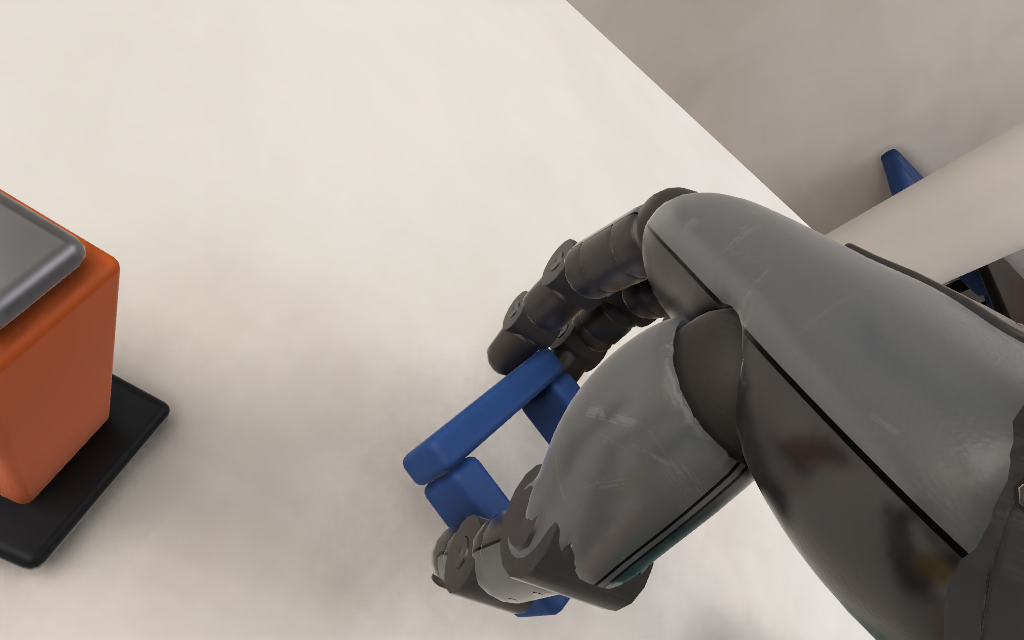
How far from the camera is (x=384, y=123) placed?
0.280 meters

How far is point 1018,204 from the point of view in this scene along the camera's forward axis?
4.242ft

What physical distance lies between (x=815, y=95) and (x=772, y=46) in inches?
10.03

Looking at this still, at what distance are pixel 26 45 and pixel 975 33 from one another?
2.460m

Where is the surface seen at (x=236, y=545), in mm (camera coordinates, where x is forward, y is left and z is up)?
(164, 82, -67)

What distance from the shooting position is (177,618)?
0.489 ft

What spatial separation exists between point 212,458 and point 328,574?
0.169ft

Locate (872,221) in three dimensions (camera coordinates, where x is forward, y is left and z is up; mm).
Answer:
(1540, -1009, 276)

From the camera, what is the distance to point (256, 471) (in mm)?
176

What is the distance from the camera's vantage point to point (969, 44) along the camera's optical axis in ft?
5.949

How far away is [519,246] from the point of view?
296mm

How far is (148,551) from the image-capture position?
152 mm

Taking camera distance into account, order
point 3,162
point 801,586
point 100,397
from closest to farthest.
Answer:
point 100,397, point 3,162, point 801,586

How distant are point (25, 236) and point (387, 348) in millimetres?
145

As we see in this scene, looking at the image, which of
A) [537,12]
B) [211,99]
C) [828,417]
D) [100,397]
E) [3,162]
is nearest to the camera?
[828,417]

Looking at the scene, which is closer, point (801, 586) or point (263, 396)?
point (263, 396)

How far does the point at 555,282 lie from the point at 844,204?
2600 mm

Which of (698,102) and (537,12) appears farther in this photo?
(698,102)

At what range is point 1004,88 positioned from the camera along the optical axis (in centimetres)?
187.1

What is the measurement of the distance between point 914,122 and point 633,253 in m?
2.479

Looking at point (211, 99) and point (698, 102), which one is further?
point (698, 102)

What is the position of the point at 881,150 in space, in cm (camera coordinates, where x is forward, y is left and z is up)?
(212.4, -142.7, 65.4)

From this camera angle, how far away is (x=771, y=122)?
7.107ft
